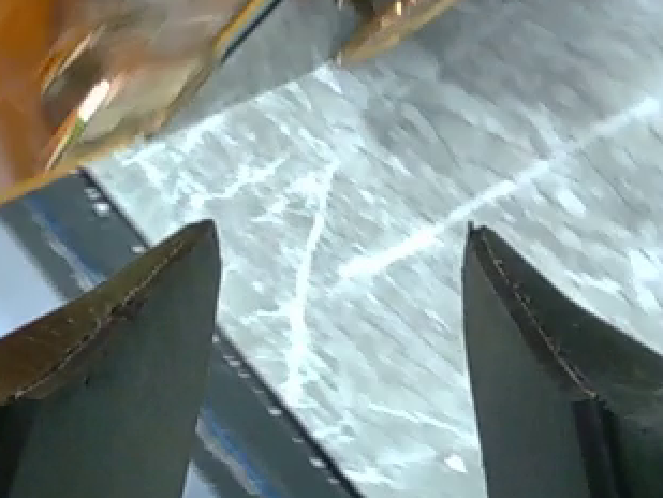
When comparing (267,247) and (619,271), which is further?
(267,247)

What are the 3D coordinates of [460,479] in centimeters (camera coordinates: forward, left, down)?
(33.0, -4.9, 8.6)

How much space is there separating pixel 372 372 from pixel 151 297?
238mm

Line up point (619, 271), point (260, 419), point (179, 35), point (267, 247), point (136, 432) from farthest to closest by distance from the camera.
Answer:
1. point (260, 419)
2. point (267, 247)
3. point (619, 271)
4. point (179, 35)
5. point (136, 432)

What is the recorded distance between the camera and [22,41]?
0.119 m

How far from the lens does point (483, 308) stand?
123 millimetres

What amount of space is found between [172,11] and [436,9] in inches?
2.92

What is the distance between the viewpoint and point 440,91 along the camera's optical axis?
0.813ft

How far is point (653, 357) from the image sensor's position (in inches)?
3.50

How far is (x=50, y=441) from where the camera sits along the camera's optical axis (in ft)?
0.257

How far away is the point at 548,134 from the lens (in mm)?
227

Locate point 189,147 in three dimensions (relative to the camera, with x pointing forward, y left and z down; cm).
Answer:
(36.9, 6.2, -4.5)

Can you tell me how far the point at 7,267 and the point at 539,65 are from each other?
19.36 inches

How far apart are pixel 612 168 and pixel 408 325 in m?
0.115

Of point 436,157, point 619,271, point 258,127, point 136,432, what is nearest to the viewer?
point 136,432

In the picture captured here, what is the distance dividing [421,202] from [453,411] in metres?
0.084

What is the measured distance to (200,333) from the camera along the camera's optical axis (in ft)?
0.461

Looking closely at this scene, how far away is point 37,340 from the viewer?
0.314 feet

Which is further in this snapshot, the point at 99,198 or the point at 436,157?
the point at 99,198

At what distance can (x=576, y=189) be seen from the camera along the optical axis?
0.229 m

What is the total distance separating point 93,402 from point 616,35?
15.9cm

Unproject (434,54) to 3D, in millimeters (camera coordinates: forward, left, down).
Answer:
(242, -30, -57)

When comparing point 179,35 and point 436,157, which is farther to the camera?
point 436,157
